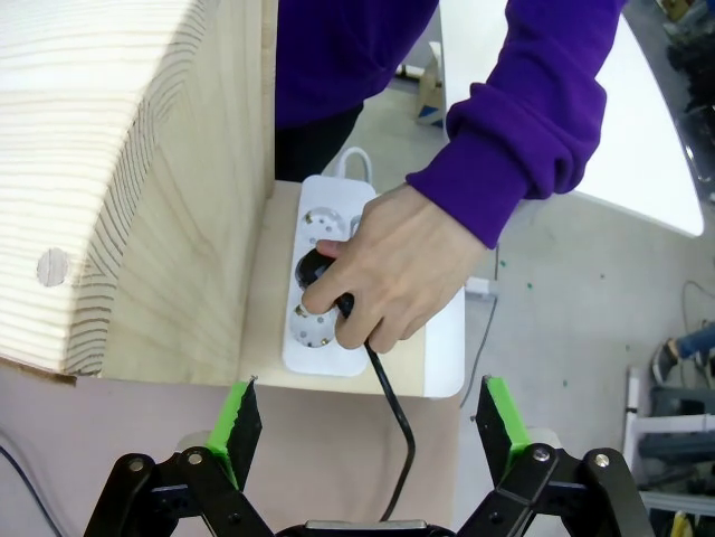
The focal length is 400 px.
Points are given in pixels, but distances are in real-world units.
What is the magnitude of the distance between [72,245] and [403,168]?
63.45 inches

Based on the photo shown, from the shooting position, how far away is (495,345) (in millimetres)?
1431

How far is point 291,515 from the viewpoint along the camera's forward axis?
354 millimetres

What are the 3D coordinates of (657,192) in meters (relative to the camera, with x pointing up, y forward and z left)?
(0.159, 0.610, -0.567)

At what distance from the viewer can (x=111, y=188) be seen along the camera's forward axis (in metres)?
0.075

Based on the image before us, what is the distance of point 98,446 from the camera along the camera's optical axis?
33.4 centimetres

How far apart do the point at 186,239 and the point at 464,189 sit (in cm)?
16.3

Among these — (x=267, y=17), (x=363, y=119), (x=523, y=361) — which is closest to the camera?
(x=267, y=17)

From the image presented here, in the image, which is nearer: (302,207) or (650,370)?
(302,207)

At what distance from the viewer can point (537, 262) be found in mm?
1568

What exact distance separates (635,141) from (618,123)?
0.161 feet

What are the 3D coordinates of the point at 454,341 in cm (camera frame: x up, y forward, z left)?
(-6.2, 38.1, -9.3)

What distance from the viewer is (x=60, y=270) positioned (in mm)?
67

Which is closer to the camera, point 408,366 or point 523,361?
point 408,366

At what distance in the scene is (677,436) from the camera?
1251mm

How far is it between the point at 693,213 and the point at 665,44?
3.697m

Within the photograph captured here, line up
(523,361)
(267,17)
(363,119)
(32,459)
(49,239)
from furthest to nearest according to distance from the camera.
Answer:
(363,119)
(523,361)
(32,459)
(267,17)
(49,239)

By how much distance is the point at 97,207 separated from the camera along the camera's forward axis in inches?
2.83

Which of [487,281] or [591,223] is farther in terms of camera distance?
[591,223]

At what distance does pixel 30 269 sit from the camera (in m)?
0.066

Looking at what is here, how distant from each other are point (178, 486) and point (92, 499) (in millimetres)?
376

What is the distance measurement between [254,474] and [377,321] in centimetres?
22.9

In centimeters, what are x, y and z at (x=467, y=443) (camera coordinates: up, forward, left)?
(-59.8, 134.5, -39.4)
